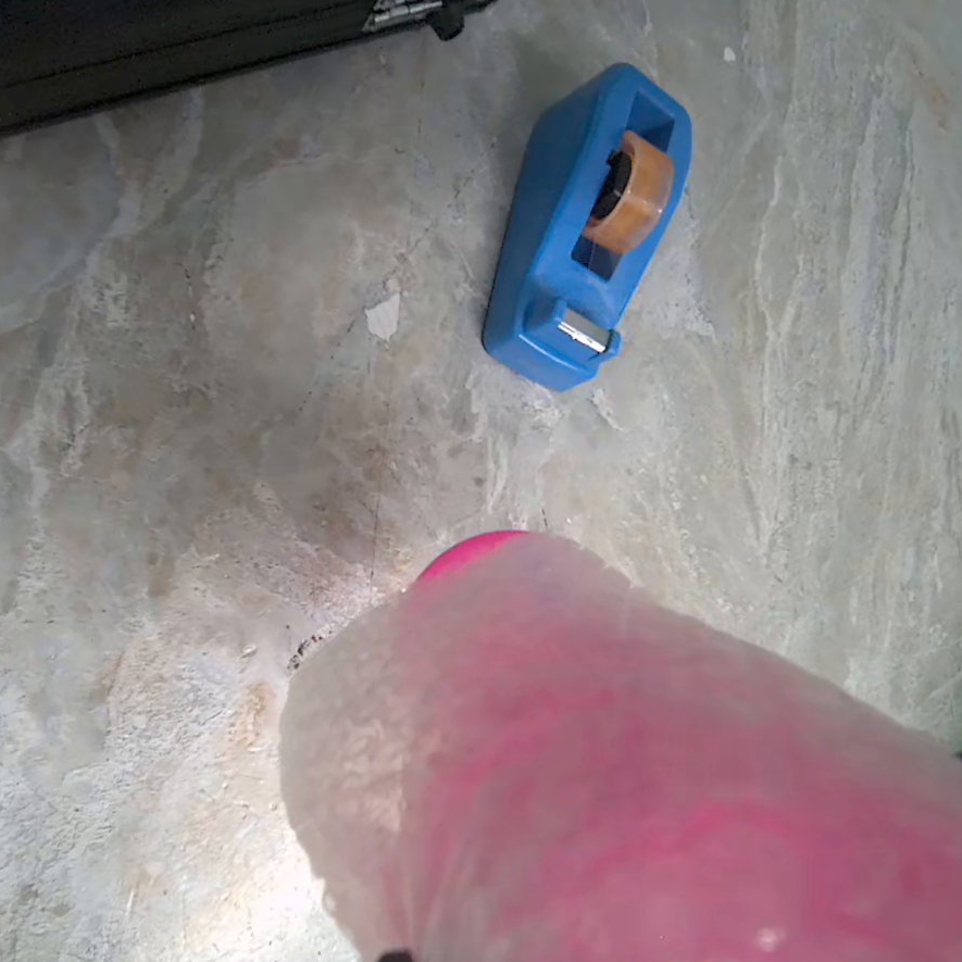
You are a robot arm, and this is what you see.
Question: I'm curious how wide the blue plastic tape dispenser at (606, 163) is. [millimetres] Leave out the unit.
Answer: 66

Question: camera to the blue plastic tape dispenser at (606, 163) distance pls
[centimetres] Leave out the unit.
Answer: 30.0

